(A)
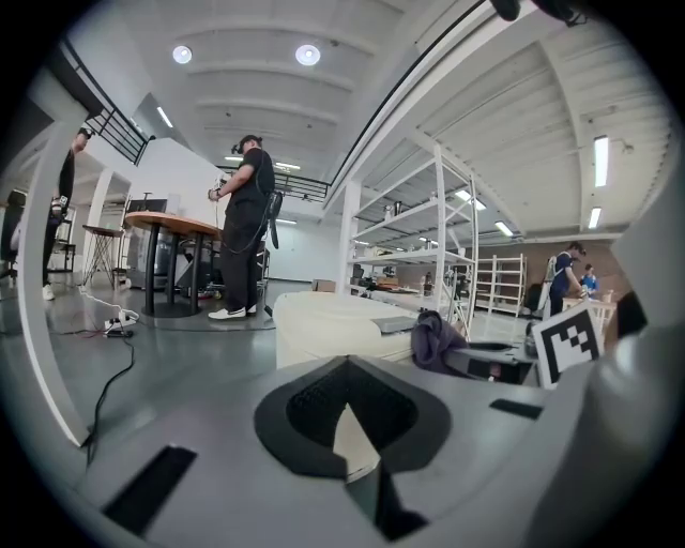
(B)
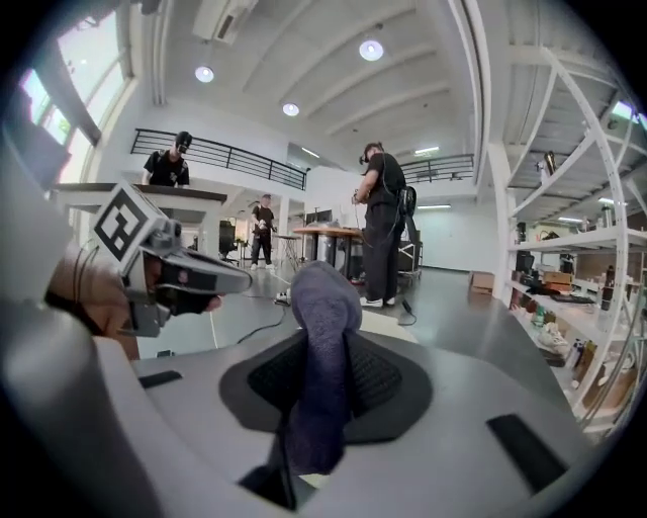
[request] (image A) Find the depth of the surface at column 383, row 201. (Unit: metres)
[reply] 2.13 m
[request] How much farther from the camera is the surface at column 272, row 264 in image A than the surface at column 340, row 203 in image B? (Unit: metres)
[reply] 1.11 m
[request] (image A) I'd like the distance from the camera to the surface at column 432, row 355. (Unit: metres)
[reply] 0.18 m
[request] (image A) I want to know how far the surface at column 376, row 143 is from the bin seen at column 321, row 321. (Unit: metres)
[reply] 2.72 m
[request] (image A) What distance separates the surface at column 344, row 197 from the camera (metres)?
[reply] 3.76 m
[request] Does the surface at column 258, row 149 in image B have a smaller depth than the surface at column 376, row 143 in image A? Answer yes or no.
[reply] no
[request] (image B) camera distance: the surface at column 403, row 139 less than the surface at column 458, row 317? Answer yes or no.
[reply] no
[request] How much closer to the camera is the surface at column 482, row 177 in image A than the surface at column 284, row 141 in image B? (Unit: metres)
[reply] 2.99 m
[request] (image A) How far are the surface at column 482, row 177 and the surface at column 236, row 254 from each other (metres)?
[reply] 4.12 m
